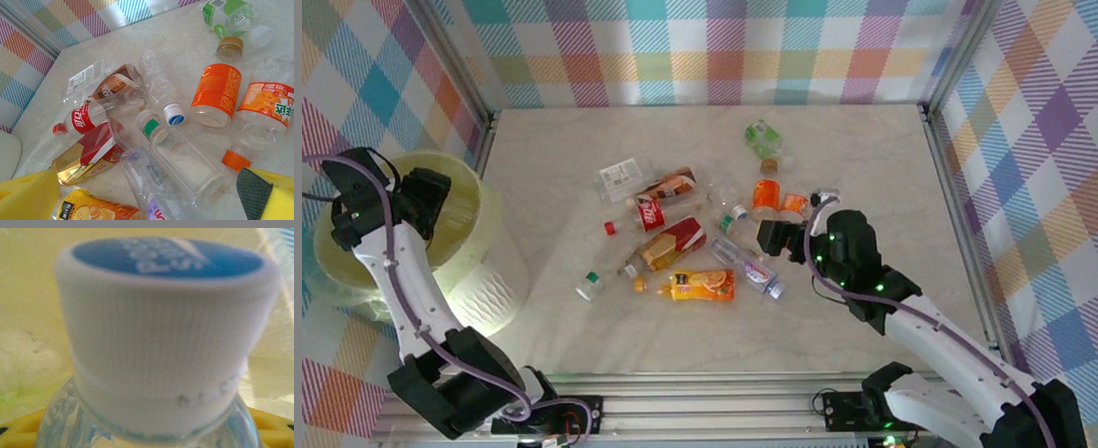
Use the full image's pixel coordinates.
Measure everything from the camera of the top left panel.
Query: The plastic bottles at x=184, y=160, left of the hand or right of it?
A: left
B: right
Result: B
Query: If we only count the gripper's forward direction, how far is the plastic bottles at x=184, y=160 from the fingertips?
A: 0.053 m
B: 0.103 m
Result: B
